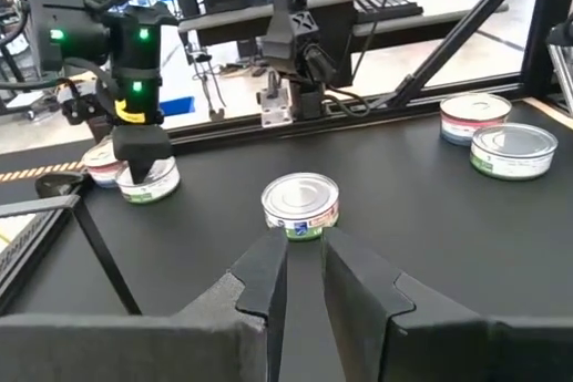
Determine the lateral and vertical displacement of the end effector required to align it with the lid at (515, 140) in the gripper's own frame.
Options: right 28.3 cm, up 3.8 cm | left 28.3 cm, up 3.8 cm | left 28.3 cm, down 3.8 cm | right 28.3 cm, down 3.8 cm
right 28.3 cm, down 3.8 cm
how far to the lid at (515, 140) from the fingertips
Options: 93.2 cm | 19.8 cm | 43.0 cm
43.0 cm
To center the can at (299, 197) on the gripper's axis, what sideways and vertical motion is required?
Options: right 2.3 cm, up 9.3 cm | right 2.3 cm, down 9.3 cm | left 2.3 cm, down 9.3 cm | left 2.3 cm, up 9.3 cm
right 2.3 cm, down 9.3 cm
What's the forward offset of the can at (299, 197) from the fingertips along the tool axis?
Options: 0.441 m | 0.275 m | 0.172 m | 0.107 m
0.275 m
